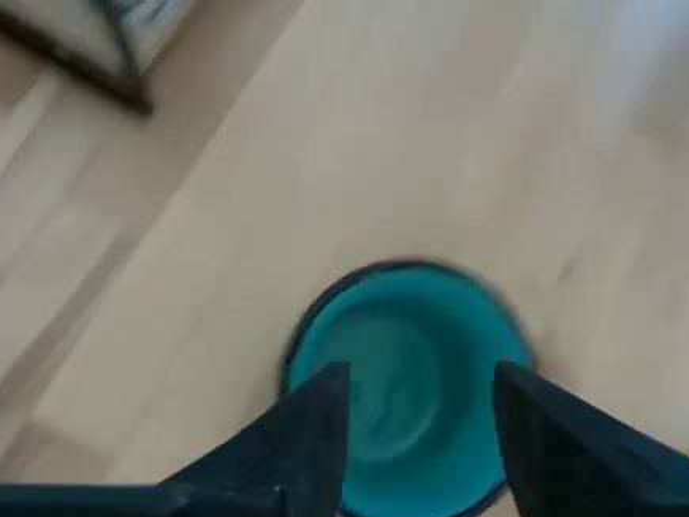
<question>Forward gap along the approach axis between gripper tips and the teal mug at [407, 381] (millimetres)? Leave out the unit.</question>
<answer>157</answer>
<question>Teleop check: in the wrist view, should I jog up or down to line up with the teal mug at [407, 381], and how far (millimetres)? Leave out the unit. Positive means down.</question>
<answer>90</answer>
